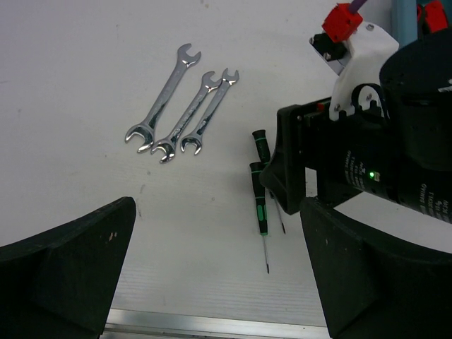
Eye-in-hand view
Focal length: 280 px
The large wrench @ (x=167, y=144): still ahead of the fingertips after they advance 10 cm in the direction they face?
Yes
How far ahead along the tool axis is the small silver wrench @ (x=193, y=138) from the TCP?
20 cm
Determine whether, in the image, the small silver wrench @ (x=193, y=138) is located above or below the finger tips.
Above
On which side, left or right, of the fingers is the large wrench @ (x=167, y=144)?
Left
